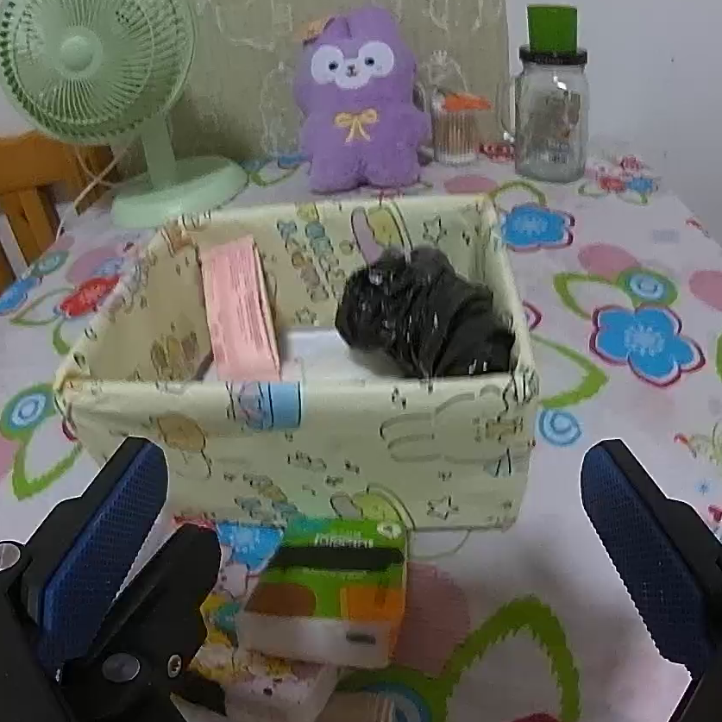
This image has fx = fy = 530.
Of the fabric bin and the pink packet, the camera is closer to the fabric bin.
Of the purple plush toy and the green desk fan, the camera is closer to the green desk fan.
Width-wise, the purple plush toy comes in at 12.6 cm.
